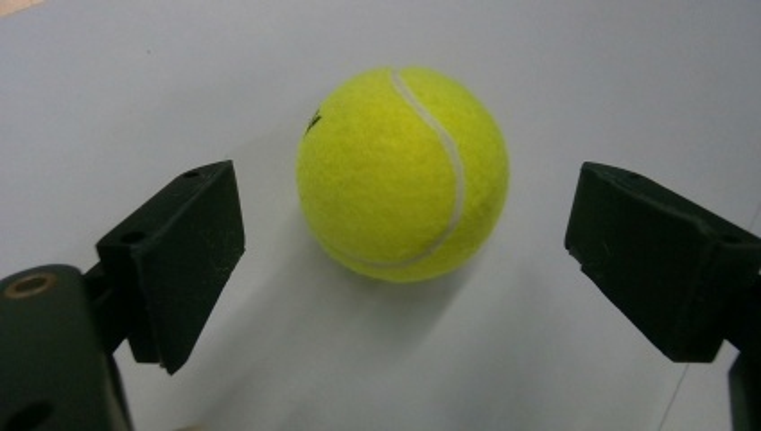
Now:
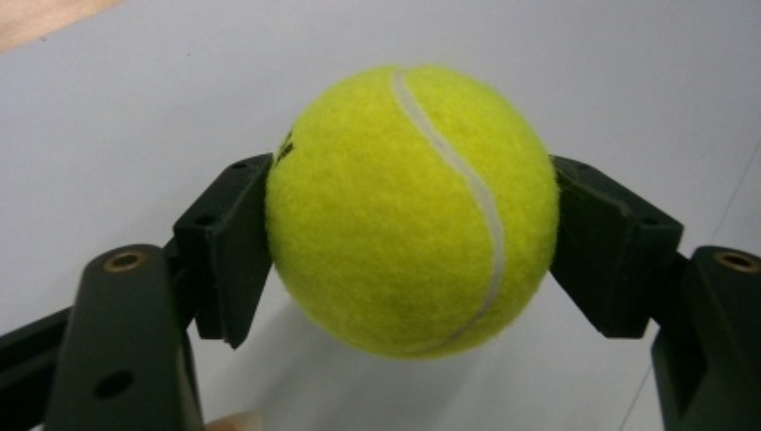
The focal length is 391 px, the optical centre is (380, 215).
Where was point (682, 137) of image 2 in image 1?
[696, 156]
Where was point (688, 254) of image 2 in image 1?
hidden
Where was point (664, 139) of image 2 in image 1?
[677, 158]
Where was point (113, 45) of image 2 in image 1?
[59, 39]
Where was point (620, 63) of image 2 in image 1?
[628, 73]
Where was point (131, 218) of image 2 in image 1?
[63, 243]
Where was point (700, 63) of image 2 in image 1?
[715, 75]
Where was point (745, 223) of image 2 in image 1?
out of view
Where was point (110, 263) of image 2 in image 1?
on the gripper
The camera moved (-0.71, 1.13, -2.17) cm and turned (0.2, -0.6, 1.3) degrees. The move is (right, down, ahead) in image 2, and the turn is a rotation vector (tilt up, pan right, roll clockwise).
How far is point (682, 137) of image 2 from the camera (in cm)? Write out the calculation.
Match in image 1: (696, 156)
Lens distortion: small
Without the rotation = (696, 156) rotated by (-0.2, 0.6, -1.3) degrees = (701, 150)
Disparity in x = 701 − 682 = 19 px
Pixels from centre = 701 − 380 = 321 px
Depth = (focal length × move right − pixels from centre × move ahead) ÷ disparity = (391 × (-0.71) − 321 × (-2.17)) ÷ 19 = (-277.61 − (-696.57)) ÷ 19 = 418.96 ÷ 19 = 22.1 cm
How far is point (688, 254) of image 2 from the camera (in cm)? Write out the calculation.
Match in image 1: hidden, so can't triangulate
Depth ≈ 18.7 cm
